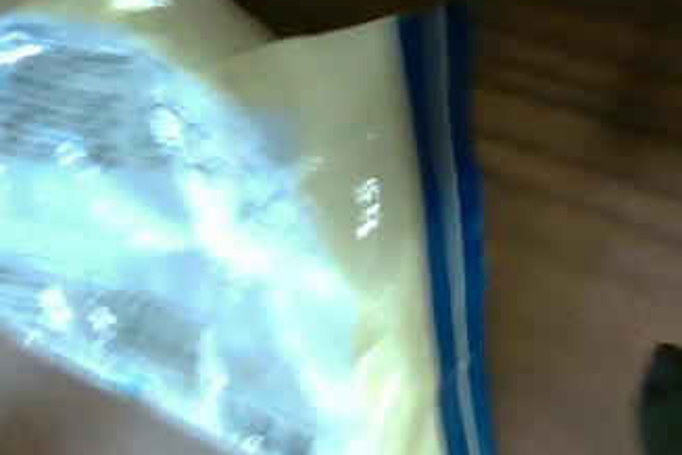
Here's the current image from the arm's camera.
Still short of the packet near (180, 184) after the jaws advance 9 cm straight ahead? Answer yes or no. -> no
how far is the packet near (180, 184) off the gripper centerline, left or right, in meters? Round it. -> My estimate is 0.03 m left.
